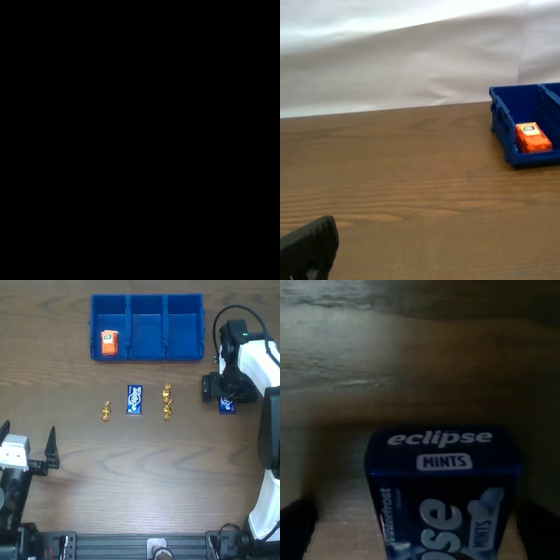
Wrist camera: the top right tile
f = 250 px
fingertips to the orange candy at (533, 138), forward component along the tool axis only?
Close to 11.3 inches.
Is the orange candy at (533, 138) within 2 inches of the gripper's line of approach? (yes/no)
no
